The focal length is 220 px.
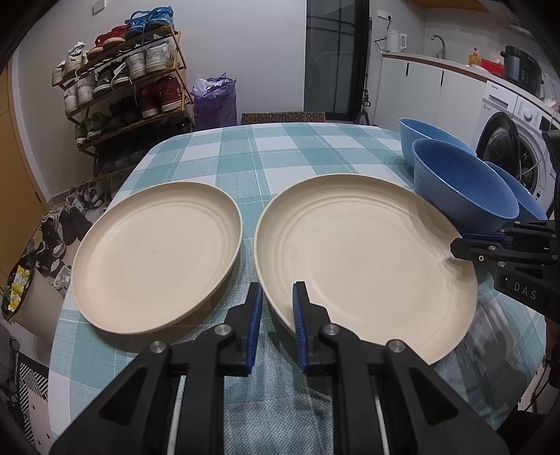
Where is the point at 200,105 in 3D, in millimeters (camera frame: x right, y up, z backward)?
(-324, 528, -742)

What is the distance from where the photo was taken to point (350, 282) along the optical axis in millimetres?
163

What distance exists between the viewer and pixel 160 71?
24.22 inches

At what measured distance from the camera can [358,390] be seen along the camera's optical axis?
0.05 metres

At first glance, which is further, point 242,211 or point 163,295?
point 242,211

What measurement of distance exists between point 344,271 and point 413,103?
71.11 inches

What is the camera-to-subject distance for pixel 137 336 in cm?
13.5

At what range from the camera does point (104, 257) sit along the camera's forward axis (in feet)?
0.60

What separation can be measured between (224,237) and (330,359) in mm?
165

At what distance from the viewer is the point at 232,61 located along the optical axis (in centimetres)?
84.6

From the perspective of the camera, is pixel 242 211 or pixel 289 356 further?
pixel 242 211

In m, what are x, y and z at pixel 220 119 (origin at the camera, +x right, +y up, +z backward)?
(-0.249, 0.487, -0.809)

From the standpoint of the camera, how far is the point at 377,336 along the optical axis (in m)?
0.13

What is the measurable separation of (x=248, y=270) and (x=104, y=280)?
0.509 feet

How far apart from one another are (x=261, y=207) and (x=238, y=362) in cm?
20.4

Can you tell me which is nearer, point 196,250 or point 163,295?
point 163,295

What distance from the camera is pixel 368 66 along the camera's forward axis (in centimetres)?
141.7
